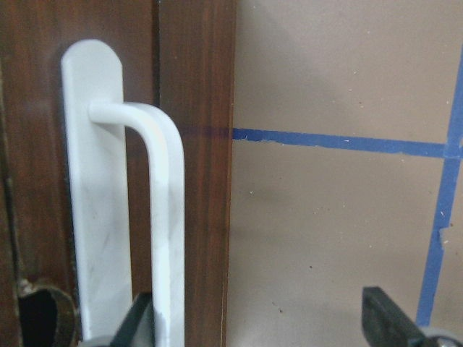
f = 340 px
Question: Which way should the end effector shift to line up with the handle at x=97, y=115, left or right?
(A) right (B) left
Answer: B

